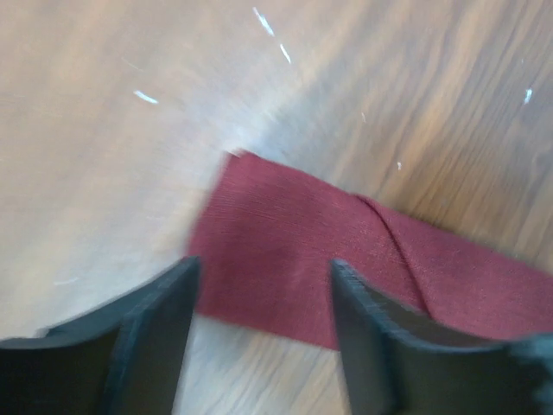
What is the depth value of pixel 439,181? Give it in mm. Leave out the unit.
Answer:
220
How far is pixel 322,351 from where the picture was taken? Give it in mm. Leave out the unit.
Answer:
207
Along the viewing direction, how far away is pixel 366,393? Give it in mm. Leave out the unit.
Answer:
96
